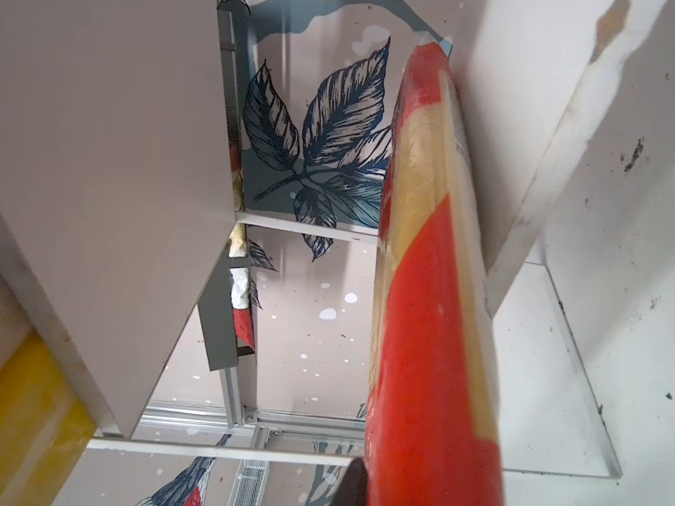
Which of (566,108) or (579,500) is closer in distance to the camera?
(566,108)

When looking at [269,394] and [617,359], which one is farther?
[269,394]

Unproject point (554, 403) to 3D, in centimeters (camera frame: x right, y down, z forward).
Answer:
(20.8, 13.7, 33.7)

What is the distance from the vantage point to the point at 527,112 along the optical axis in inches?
4.67

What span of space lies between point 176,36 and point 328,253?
0.428m

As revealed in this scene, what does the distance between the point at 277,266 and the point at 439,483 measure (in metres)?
0.627

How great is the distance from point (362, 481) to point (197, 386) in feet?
2.950

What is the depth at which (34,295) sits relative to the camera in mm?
172

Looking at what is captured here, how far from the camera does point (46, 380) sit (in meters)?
0.195

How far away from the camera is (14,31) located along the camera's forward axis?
0.460 ft

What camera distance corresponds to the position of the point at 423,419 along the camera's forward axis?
0.065 meters

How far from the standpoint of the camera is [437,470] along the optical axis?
2.35 inches

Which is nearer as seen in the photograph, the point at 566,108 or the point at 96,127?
the point at 566,108

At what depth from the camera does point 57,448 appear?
20.9 cm

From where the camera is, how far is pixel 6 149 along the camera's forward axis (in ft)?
0.472

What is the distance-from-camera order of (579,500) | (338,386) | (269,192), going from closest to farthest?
1. (579,500)
2. (269,192)
3. (338,386)

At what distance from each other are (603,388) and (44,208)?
13.78 inches

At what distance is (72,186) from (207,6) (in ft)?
0.514

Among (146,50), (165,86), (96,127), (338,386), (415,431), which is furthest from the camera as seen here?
(338,386)

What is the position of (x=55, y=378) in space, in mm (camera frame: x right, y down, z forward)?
(-123, 53, 201)

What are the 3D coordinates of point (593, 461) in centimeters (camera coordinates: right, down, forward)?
(20.1, 15.4, 27.0)

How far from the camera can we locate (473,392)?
0.067 metres

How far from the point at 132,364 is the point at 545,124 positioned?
0.242 metres
